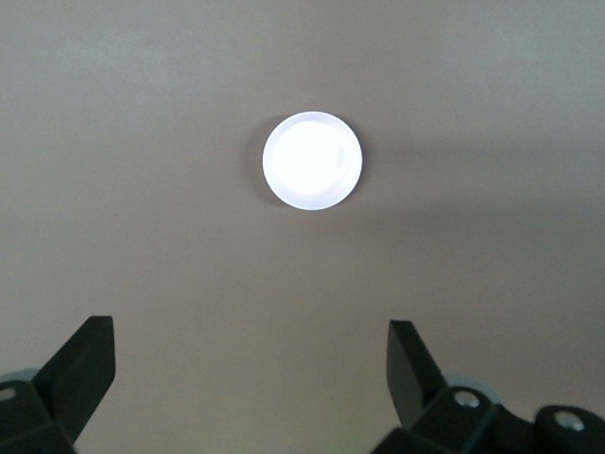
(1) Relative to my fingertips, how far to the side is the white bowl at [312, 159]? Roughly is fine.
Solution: Estimate: 2 inches right.
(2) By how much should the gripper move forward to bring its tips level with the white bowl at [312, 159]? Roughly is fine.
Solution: Close to 17 inches.
